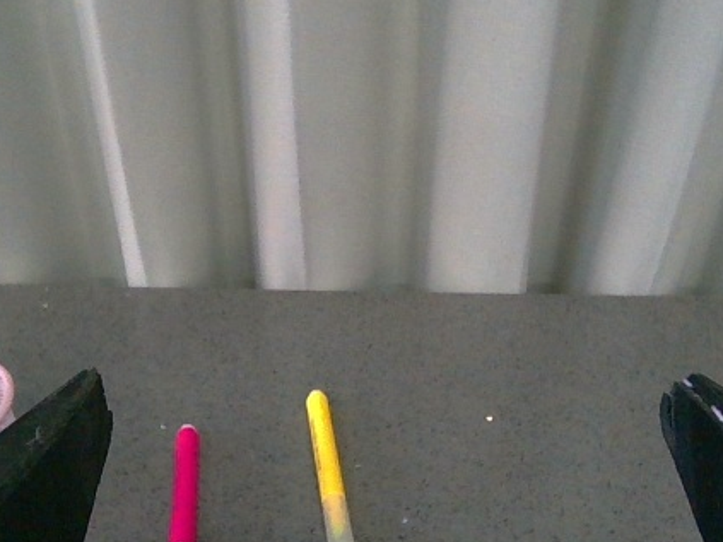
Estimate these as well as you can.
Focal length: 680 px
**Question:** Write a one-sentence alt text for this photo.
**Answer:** Two brightly colored stick-shaped objects lie on a dark speckled surface in front of a pale curtain.

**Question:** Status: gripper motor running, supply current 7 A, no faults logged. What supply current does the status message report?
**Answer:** The status message reports a supply current of 7 A.

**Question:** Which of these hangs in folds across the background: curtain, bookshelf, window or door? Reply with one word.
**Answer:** Curtain

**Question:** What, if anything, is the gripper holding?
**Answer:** Nothing

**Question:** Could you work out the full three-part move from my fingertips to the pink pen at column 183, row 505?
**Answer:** 3.7 inches left, then 11.2 inches down, then 8.2 inches forward

